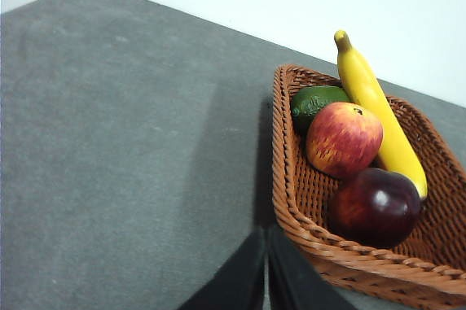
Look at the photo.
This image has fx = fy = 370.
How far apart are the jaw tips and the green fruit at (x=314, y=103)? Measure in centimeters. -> 28.3 centimetres.
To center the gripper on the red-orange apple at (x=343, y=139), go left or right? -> Right.
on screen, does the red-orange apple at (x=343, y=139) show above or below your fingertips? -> Above.
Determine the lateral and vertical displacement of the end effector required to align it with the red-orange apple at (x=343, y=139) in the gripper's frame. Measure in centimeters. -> Right by 6.8 centimetres, down by 3.8 centimetres.
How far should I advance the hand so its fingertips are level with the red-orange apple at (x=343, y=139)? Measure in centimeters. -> 20.9 centimetres.
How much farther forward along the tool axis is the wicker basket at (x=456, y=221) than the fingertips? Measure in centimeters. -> 17.7 centimetres.
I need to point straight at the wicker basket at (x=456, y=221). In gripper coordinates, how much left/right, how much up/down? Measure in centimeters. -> Right by 16.5 centimetres, down by 10.3 centimetres.
